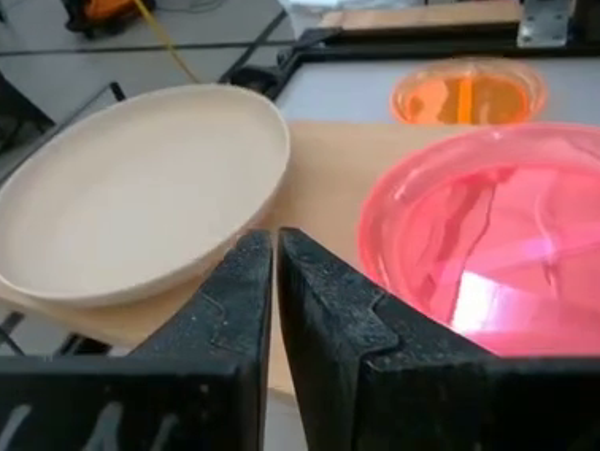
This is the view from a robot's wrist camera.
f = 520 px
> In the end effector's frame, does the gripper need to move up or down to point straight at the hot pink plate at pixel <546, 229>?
down
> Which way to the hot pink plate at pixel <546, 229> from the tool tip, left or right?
right
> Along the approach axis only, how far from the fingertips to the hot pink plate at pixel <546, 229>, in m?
0.122
